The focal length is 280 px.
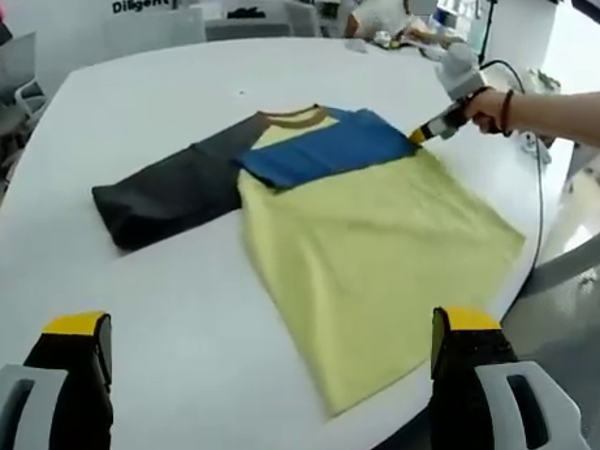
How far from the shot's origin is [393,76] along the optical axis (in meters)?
0.781

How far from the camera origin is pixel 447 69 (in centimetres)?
31.6

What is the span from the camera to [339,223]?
30.6cm

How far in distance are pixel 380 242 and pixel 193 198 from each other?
8.55 inches

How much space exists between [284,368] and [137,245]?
0.612 feet

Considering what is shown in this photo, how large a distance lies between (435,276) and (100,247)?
35.9 cm

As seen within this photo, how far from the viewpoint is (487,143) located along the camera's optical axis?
53.9cm

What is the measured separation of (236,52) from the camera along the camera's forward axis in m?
0.763

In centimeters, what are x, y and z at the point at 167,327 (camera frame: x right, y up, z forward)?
(-10.8, -9.0, 20.3)

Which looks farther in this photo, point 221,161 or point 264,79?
point 264,79

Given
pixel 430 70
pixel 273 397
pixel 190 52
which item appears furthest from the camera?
pixel 430 70

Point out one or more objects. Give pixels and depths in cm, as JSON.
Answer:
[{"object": "garment", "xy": [365, 224], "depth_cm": 31.1}, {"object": "white counter", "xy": [169, 308], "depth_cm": 21.4}]

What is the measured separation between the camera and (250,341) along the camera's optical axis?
209mm

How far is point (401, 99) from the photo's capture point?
0.621 m

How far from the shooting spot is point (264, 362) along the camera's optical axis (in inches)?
7.85

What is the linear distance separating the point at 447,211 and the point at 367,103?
0.338 m

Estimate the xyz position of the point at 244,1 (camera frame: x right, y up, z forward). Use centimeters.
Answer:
(-49.2, 218.2, 202.3)

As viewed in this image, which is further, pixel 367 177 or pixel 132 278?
pixel 367 177
